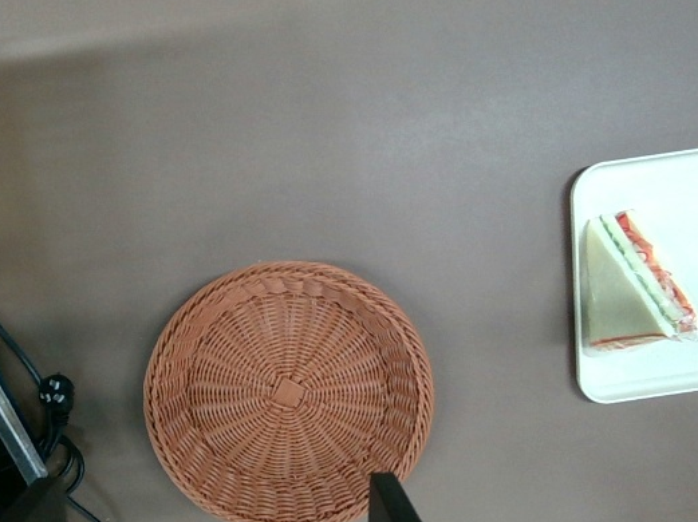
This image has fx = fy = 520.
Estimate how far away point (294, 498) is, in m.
0.57
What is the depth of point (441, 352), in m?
0.58
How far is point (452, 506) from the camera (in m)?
0.61
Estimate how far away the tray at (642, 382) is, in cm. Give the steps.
Physical size ≈ 26.7 cm
Edges: (639, 157), (639, 399)
Size in pixels = 399 − 157 = 242 px
Distance from the camera = focal length × physical size ÷ size in pixels = 520 × 26.7 ÷ 242 = 57.4 cm
